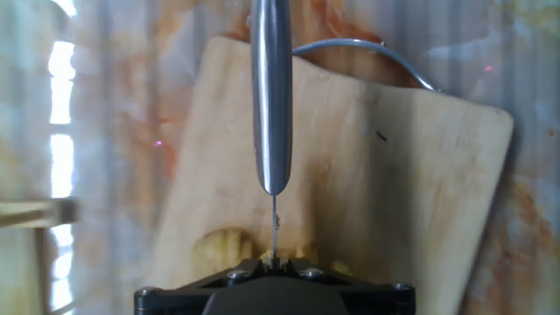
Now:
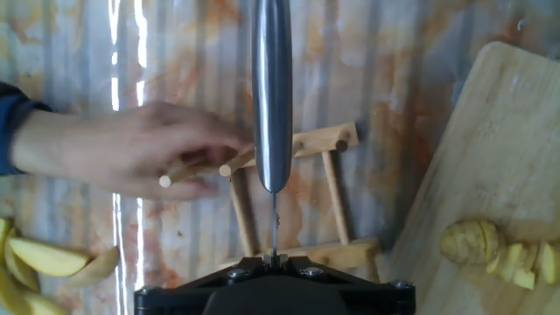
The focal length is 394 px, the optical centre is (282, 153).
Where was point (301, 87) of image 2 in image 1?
[38, 102]
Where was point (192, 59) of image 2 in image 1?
out of view
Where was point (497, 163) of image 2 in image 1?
[237, 165]
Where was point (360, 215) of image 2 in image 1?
[117, 240]
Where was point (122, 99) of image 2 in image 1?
out of view
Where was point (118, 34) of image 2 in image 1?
out of view
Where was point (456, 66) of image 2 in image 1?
[193, 67]
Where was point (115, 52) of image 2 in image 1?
out of view
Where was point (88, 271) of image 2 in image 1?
out of view
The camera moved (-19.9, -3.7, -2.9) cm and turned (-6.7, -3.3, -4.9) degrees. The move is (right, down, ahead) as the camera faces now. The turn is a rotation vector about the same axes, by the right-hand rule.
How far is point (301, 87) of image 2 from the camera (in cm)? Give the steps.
Same point in image 1: (38, 102)
Lens distortion: small
With the camera's turn undone = (38, 102) rotated by (6.7, 3.3, 4.9) degrees = (70, 37)
Parallax in x = 70 − 301 = -231 px
Pixels from centre = 70 − 282 = -212 px
Depth = (focal length × move right − pixels from centre × move ahead) ÷ parallax = (394 × (-19.9) − (-212) × (-2.9)) ÷ (-231) = (-7840.6 − 614.8) ÷ (-231) = -8455.4 ÷ (-231) = 36.6 cm
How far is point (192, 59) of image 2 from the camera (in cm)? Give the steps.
Same point in image 1: out of view, so can't triangulate
Depth ≈ 37.9 cm
